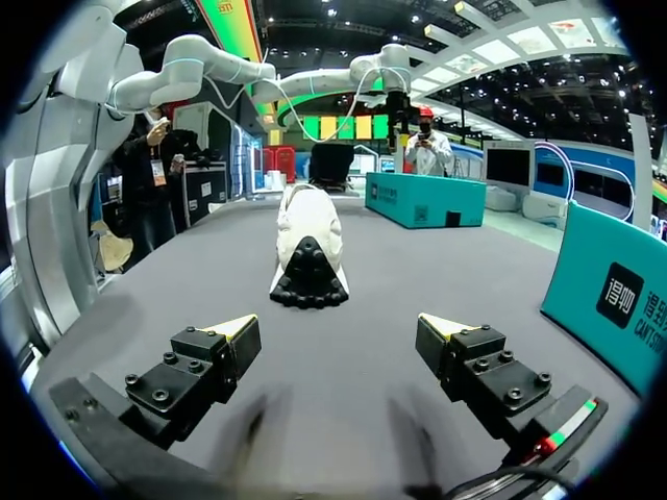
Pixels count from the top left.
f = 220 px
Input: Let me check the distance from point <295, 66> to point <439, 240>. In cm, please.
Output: 761.4 cm
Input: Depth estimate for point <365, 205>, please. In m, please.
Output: 0.908 m
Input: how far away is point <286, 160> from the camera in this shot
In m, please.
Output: 6.420 m
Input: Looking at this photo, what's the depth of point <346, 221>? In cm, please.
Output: 63.4 cm
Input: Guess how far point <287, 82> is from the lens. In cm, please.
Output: 65.4 cm
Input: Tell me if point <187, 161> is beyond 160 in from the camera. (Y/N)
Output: N
